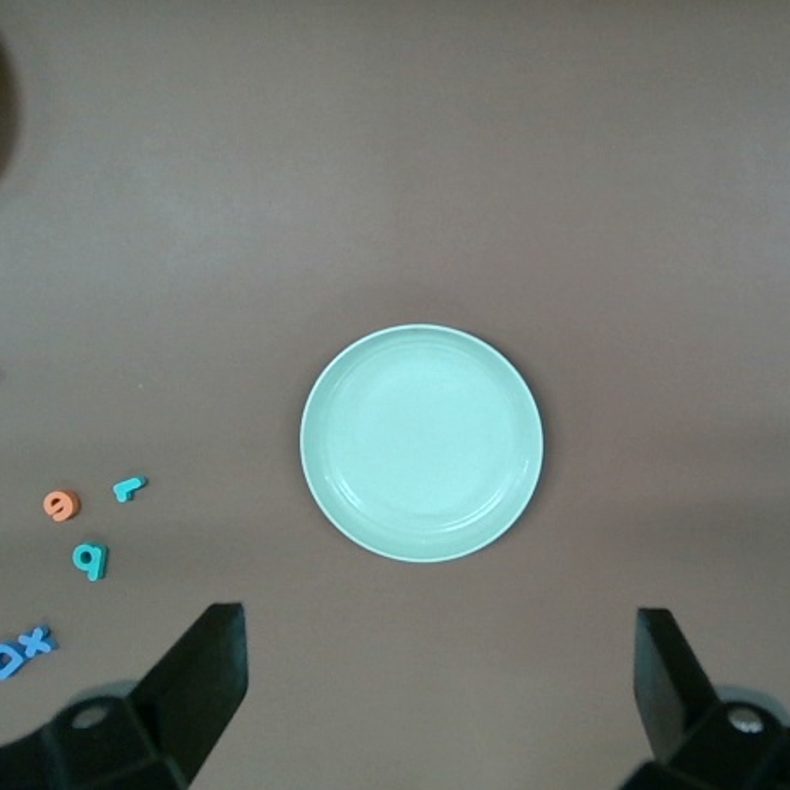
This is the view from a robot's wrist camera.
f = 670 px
For the green plate at (420, 429), what's the left/right correction for the gripper in m? Leave out the unit. Positive means right.
Answer: -0.044
How much more must the gripper move forward for its fingers to be level with the green plate at (420, 429) in m? Leave out the unit.
Answer: 0.394
